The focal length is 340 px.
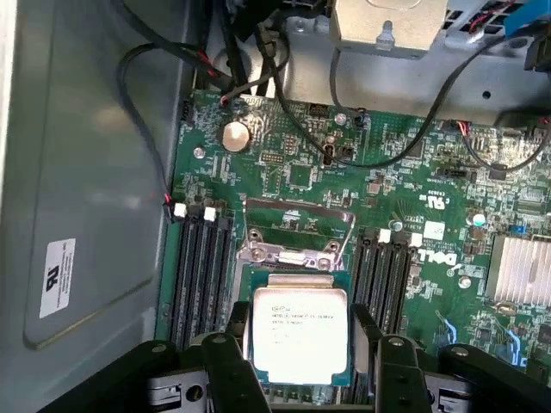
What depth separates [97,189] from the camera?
158 millimetres

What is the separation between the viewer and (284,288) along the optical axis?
0.142 metres

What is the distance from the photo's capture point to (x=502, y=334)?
0.235 meters

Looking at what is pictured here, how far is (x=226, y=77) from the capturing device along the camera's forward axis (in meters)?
0.204

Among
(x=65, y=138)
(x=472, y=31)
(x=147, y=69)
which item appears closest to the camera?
(x=65, y=138)

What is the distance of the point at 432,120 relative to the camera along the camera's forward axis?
21.3cm

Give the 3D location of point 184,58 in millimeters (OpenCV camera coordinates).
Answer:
(-47, -80, 176)

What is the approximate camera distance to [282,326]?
0.456 ft

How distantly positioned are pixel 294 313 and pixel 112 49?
0.141 meters

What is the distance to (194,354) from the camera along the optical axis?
10.3 centimetres

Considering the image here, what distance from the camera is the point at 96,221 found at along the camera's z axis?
0.527 feet

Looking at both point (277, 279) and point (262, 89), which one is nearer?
point (277, 279)

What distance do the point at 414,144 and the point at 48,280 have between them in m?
0.210

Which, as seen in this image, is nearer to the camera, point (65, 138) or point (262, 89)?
point (65, 138)

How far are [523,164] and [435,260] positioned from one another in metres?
0.081

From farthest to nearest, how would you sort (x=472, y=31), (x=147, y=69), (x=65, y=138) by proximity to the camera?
(x=472, y=31) > (x=147, y=69) > (x=65, y=138)

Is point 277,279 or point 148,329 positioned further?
point 148,329

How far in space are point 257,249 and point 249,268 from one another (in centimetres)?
1.7

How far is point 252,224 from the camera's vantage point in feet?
0.796

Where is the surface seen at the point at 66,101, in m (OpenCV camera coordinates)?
(-0.080, -0.041, 0.128)

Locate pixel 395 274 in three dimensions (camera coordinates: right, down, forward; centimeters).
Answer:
(8.4, 4.4, 23.5)

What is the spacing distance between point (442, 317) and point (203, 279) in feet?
0.559

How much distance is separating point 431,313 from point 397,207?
0.079 m
